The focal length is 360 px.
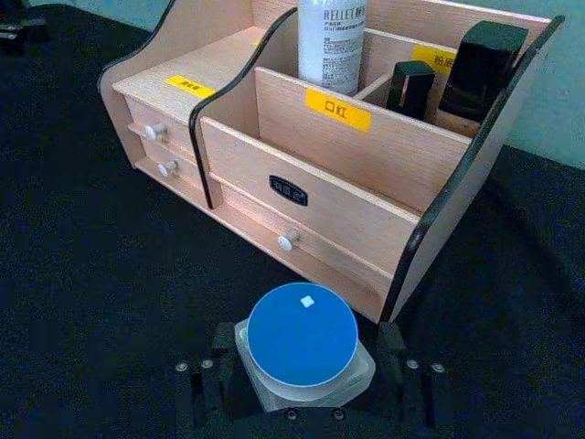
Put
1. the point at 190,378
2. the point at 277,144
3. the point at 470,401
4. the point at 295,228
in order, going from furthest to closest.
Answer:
the point at 277,144 > the point at 295,228 > the point at 470,401 > the point at 190,378

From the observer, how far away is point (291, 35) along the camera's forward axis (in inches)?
10.91

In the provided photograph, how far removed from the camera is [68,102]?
45.0 centimetres

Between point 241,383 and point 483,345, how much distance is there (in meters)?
0.149

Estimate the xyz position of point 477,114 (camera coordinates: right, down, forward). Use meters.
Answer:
(0.106, -0.059, 0.202)

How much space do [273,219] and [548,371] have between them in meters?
0.194

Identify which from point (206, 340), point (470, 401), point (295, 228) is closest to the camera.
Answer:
point (470, 401)

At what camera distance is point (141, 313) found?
0.244 meters

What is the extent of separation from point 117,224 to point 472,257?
0.934 ft

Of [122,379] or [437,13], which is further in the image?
[437,13]

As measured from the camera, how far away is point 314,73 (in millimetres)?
247

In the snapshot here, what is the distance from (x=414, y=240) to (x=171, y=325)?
165mm

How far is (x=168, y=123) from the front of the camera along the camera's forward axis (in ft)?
0.919

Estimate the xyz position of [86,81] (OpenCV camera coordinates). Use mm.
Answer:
(-280, -189, 490)

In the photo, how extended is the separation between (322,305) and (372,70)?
18.3cm

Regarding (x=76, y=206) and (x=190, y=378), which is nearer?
(x=190, y=378)

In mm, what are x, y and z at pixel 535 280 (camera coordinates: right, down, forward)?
(172, 43, 251)

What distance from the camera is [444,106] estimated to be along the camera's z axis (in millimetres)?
210

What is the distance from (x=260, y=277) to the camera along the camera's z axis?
10.29 inches

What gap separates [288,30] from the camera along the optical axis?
0.273 metres

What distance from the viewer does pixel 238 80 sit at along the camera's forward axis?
0.258 metres

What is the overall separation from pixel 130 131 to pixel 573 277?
1.226 ft

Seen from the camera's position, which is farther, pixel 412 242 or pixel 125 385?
pixel 125 385
